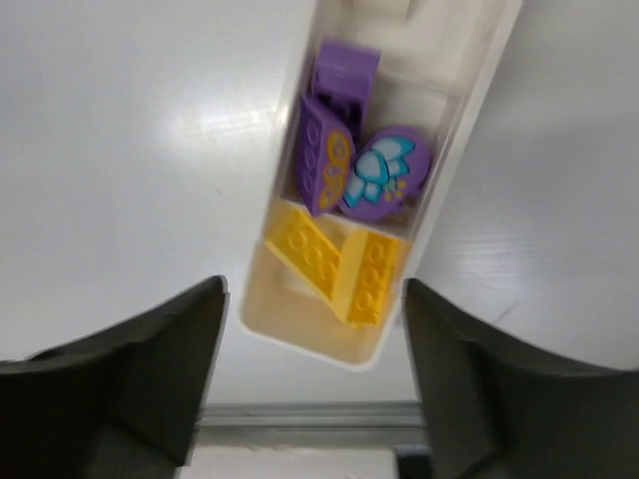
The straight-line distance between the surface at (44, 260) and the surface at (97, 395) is 344 mm.
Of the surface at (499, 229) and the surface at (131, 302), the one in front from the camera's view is the surface at (499, 229).
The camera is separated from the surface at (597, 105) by 238 mm.
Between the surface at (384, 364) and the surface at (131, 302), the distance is 225 mm.
